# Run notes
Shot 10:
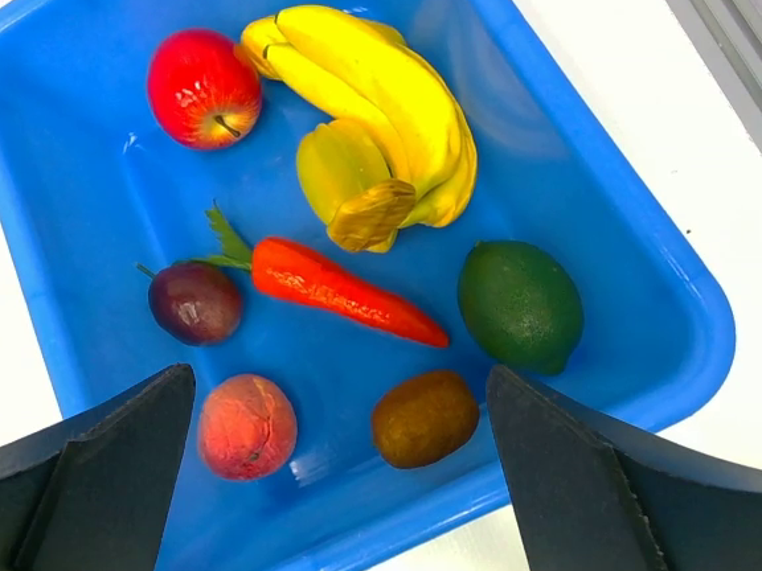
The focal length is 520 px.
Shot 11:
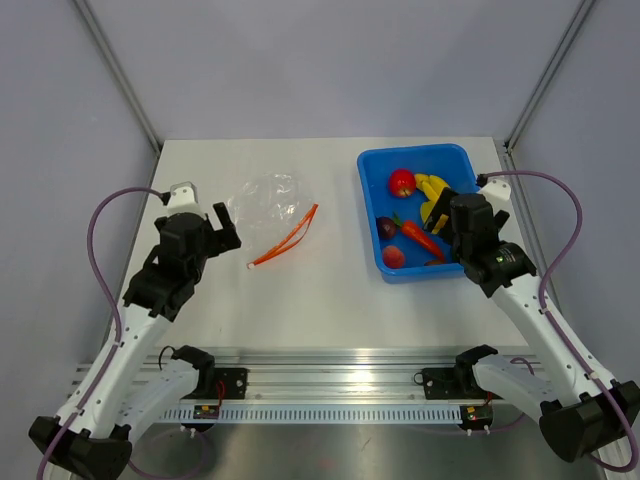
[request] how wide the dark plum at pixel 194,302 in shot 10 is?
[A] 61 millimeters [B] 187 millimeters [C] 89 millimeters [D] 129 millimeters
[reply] [A] 61 millimeters
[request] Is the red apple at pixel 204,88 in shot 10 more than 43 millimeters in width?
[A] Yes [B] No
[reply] [A] Yes
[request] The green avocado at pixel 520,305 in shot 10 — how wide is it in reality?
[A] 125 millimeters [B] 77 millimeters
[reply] [B] 77 millimeters
